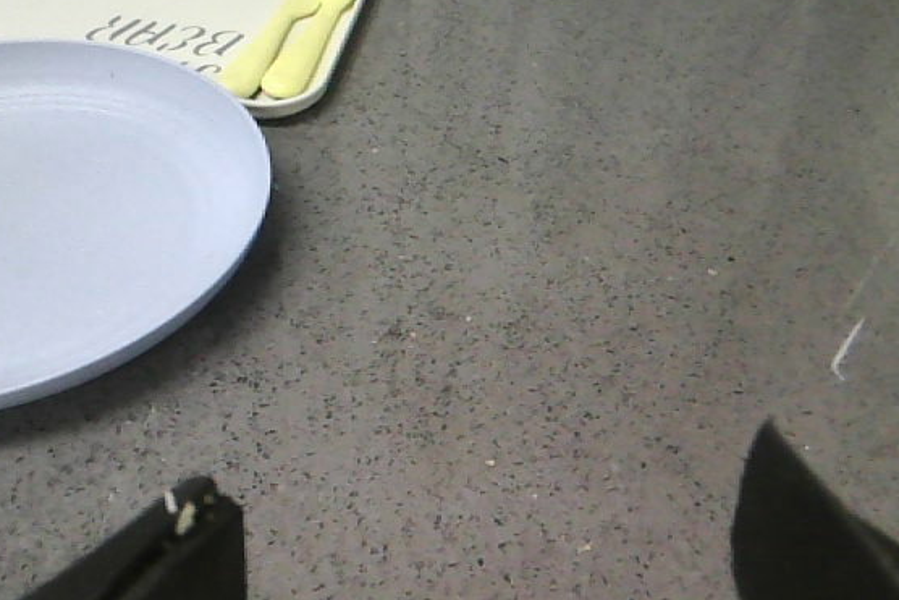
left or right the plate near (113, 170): left
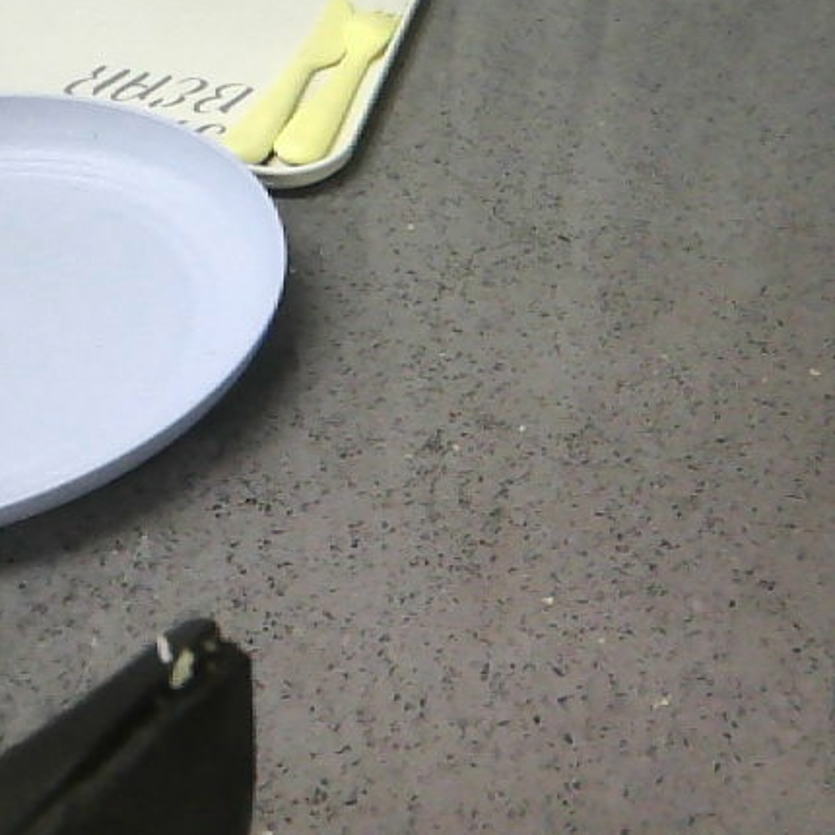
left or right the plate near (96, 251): left
